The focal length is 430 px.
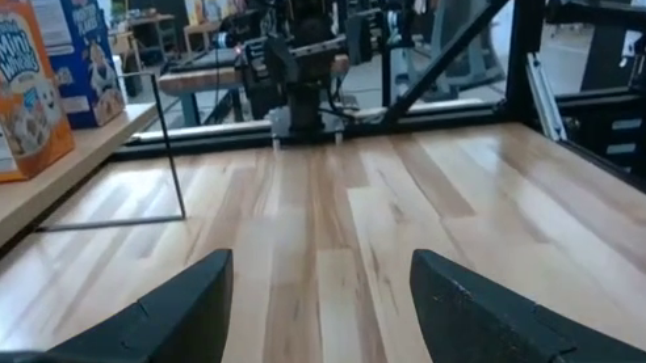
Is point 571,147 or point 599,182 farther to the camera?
point 571,147

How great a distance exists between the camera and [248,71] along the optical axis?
0.57 meters

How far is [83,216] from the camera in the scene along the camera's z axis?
0.55 meters

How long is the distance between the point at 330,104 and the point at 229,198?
27.7 centimetres

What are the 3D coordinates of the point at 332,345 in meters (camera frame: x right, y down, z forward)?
(0.007, 0.121, 0.311)

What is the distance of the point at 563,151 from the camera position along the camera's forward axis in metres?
0.62

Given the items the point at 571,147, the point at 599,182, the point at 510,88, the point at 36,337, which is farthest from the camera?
the point at 510,88

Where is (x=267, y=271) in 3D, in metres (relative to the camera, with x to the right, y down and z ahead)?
(-0.054, 0.087, 0.403)

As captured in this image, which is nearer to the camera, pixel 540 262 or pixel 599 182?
pixel 540 262

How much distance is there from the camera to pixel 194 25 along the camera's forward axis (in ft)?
6.88

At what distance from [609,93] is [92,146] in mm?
818

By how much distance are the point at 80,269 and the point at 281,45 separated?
0.35 meters

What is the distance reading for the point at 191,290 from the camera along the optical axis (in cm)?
7.8

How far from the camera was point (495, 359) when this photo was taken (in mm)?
72

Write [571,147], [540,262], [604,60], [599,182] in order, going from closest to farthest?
1. [540,262]
2. [599,182]
3. [571,147]
4. [604,60]

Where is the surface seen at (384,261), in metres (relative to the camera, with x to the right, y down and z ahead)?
(0.057, 0.076, 0.407)

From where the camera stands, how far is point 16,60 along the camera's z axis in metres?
0.26

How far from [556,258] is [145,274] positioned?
15.23 inches

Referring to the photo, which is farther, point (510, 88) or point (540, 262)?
point (510, 88)

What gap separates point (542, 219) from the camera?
45.5cm

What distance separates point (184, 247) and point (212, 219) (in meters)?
0.06

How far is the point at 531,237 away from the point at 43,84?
1.440ft

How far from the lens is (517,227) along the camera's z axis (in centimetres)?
44.5
